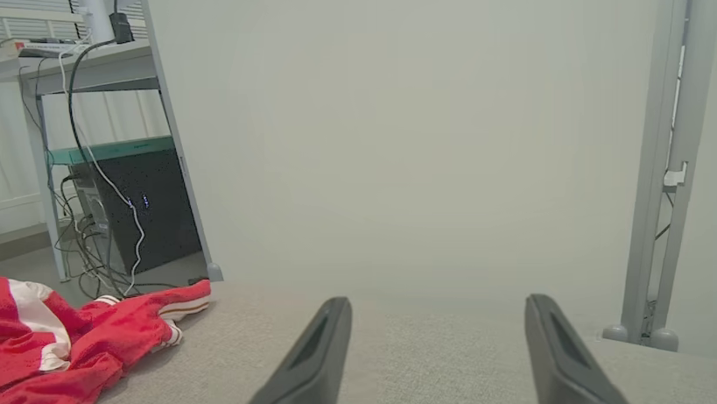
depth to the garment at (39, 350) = 38.7cm
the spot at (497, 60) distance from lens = 64.9cm
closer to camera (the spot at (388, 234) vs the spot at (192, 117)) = the spot at (388, 234)
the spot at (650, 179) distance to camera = 55.2cm
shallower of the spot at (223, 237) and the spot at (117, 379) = the spot at (117, 379)
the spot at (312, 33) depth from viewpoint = 82.4cm
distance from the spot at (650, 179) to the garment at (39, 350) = 71.0cm
